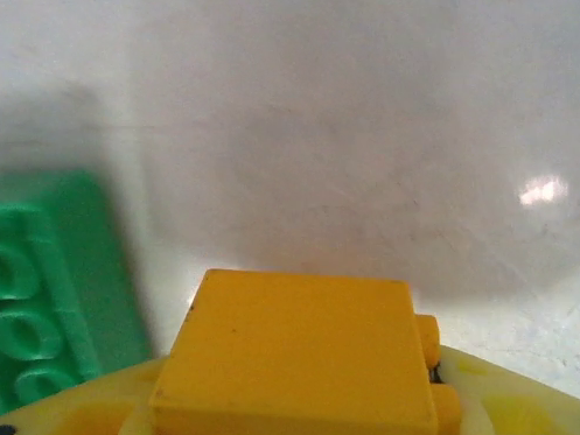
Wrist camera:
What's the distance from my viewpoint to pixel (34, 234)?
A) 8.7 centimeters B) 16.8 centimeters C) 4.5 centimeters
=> A
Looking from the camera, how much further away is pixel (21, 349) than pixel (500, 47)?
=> 2.2 centimeters
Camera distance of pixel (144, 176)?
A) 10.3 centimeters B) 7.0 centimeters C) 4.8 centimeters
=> A
